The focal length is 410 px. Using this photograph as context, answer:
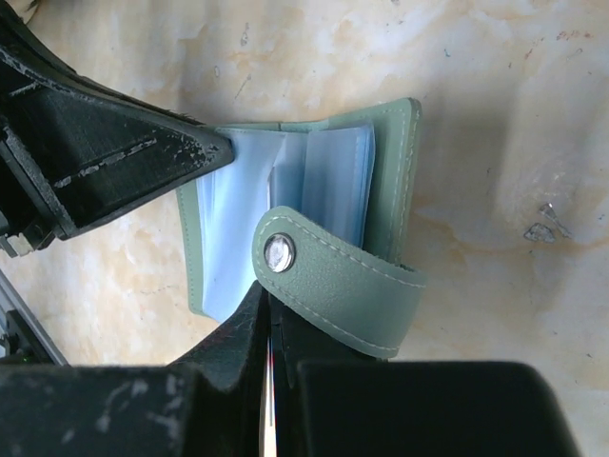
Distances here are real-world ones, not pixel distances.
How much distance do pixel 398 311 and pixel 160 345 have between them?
22.8 cm

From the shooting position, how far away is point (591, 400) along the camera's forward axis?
124mm

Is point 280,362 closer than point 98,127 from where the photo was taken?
Yes

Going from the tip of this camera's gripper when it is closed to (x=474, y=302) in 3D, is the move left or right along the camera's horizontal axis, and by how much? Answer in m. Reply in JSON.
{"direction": "right", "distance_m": 0.069}

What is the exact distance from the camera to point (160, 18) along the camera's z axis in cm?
24.4

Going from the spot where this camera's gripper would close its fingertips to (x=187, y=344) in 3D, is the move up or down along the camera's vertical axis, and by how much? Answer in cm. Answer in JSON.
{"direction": "down", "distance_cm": 5.2}

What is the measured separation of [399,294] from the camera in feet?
0.30

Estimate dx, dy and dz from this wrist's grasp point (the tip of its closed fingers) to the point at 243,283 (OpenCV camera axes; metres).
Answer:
(-0.017, 0.004, 0.040)

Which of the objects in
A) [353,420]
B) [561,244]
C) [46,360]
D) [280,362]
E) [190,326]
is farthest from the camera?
[46,360]

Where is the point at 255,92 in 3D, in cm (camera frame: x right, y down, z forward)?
(-2.4, -6.6, 19.9)

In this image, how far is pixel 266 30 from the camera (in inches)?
7.51

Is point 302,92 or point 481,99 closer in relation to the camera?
point 481,99

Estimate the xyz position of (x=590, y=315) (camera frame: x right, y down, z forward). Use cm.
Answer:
(8.3, 2.5, 12.2)

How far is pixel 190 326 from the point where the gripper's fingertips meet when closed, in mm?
126

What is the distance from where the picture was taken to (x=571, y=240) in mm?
124

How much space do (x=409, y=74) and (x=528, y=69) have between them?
0.04 m

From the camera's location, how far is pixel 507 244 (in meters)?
0.14

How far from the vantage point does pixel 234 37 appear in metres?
0.20

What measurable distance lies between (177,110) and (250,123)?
0.06 metres

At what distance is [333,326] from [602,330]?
0.274 feet

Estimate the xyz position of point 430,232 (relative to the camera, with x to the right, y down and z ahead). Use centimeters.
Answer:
(4.5, 0.2, 15.0)

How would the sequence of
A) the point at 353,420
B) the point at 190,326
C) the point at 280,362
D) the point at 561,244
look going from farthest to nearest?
the point at 190,326, the point at 561,244, the point at 280,362, the point at 353,420

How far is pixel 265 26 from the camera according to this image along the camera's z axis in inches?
7.50

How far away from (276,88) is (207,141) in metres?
0.04

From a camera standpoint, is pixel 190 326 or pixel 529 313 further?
pixel 190 326

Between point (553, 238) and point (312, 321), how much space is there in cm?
8.1

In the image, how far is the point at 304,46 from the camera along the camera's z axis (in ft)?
0.58
